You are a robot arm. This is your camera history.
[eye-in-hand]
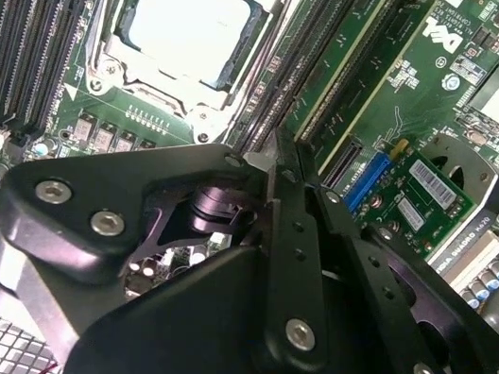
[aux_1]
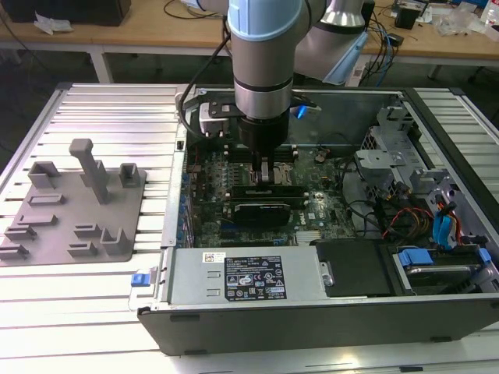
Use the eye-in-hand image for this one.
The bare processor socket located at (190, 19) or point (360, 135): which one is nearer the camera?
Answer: bare processor socket located at (190, 19)
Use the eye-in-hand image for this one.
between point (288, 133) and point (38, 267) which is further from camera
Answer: point (288, 133)
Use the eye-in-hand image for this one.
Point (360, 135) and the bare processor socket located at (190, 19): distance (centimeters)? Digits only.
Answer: 9.9
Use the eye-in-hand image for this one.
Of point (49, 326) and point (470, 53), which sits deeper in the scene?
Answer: point (470, 53)
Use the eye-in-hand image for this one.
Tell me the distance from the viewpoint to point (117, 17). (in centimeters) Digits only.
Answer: 15.9
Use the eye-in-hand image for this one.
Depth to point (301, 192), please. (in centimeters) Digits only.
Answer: 12.0
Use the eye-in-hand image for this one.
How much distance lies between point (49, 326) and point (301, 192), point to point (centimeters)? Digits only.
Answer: 7.8
